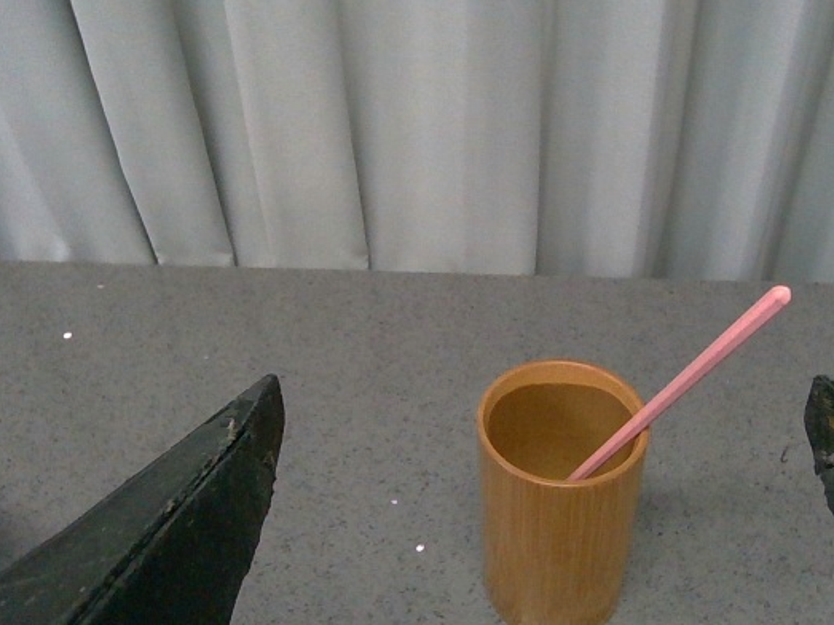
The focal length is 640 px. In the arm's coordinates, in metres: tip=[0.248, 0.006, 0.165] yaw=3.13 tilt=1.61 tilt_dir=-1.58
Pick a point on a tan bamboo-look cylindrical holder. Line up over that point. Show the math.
Tan bamboo-look cylindrical holder: at (558, 547)
Spot straight below the gripper: below the image
Error right in the image ≈ 0.022 m
Error up in the image ≈ 0.117 m
Image right, in the arm's axes = (cos(yaw), sin(yaw)) = (cos(3.13), sin(3.13)) = (-1.000, 0.012)
Image up, in the arm's axes = (-sin(yaw), cos(yaw)) = (-0.012, -1.000)
Move = error right × image right + error up × image up = 0.022 × (-1.000, 0.012) + 0.117 × (-0.012, -1.000) = (-0.023, -0.117) m
Target = tip + move = (0.248, 0.006) + (-0.023, -0.117) = (0.225, -0.111) m
Length of the move = √((-0.023)² + (-0.117)²) = 0.119 m
Lined up already (within 0.02 m)? 0.119 ≥ 0.02, so no
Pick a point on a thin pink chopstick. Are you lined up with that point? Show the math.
Thin pink chopstick: at (691, 373)
Spot straight below the gripper: below the image
Error right in the image ≈ 0.076 m
Error up in the image ≈ 0.132 m
Image right, in the arm's axes = (cos(yaw), sin(yaw)) = (cos(3.13), sin(3.13)) = (-1.000, 0.012)
Image up, in the arm's axes = (-sin(yaw), cos(yaw)) = (-0.012, -1.000)
Move = error right × image right + error up × image up = 0.076 × (-1.000, 0.012) + 0.132 × (-0.012, -1.000) = (-0.078, -0.131) m
Target = tip + move = (0.248, 0.006) + (-0.078, -0.131) = (0.170, -0.125) m
Length of the move = √((-0.078)² + (-0.131)²) = 0.152 m
Lined up (within 0.02 m)? 0.152 ≥ 0.02, so no
